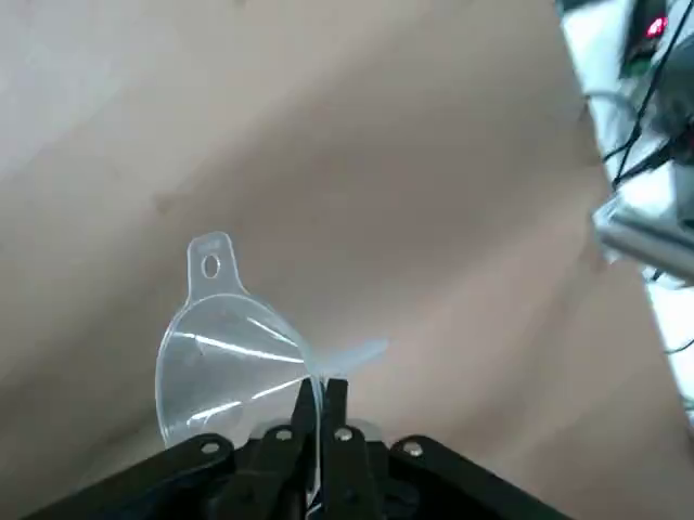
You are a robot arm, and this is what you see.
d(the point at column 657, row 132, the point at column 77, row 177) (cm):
58.0
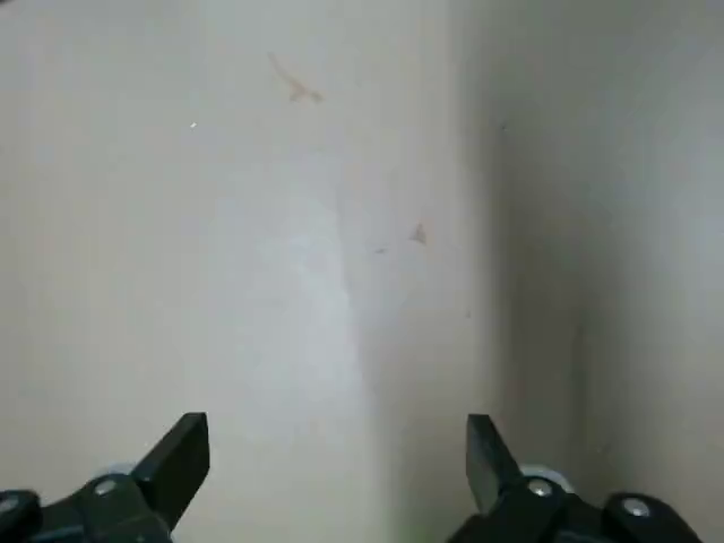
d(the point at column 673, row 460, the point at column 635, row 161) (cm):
35.6
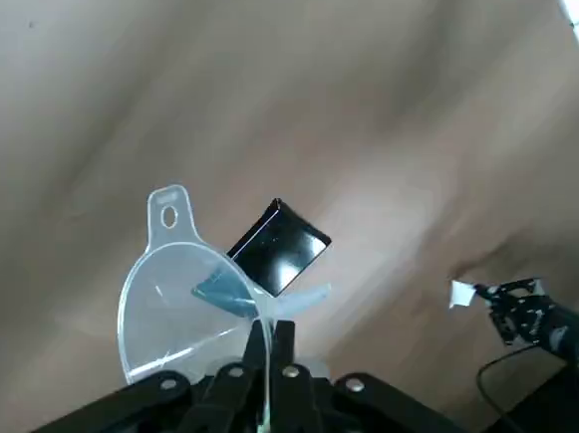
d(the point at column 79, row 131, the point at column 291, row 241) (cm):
33.6
